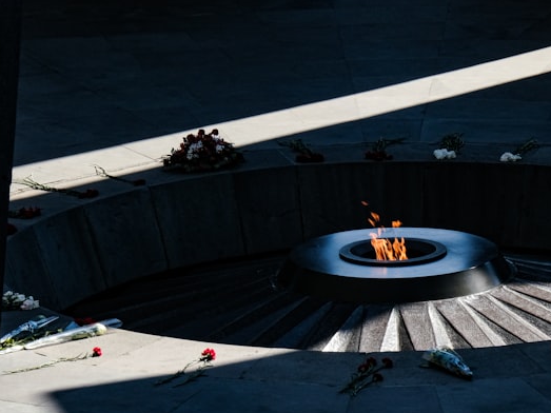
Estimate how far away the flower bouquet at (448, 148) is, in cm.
1325.0
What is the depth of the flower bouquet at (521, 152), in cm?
1303.1
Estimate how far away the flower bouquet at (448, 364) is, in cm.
776.2
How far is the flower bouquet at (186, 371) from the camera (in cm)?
789.8
